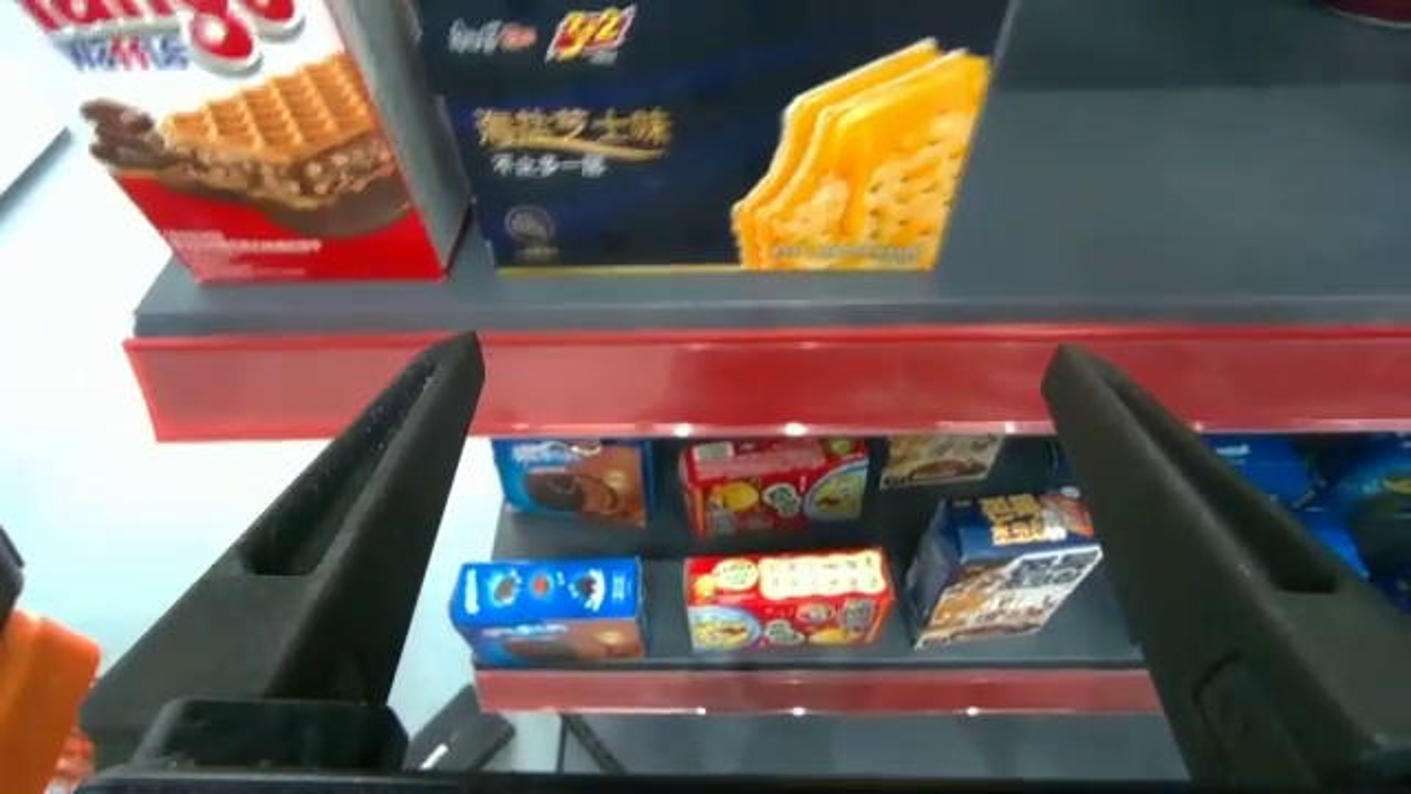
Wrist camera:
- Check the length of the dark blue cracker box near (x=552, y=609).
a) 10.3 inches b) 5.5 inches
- b)
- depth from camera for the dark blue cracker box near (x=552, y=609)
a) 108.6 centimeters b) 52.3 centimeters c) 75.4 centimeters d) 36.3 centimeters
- b)
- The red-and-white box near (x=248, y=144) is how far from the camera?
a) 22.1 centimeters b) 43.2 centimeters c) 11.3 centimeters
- a)
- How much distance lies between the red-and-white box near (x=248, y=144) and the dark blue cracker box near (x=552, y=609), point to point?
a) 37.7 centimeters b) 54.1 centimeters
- a)
